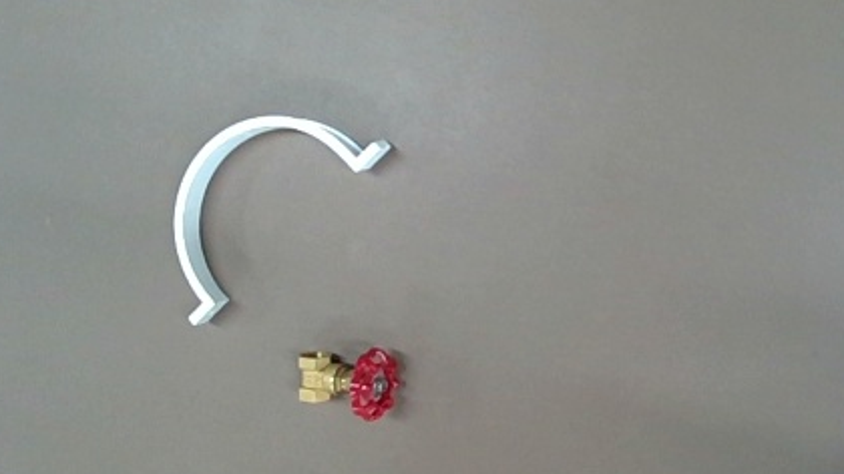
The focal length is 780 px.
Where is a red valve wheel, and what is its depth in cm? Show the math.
Position in the image: (376, 372)
Endpoints: (363, 419), (385, 352)
Span in the image = sqrt((385 - 363)**2 + (419 - 352)**2) = 71 px
Physical span ~ 5.0 cm
Distance from the camera = focal length * physical span / span in the image = 780 * 5.0 / 71 = 54.9 cm
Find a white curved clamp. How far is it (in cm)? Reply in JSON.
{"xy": [230, 139], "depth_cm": 57.2}
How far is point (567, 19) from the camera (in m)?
0.540
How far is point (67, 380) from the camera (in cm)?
63.4
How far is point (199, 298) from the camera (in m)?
0.579
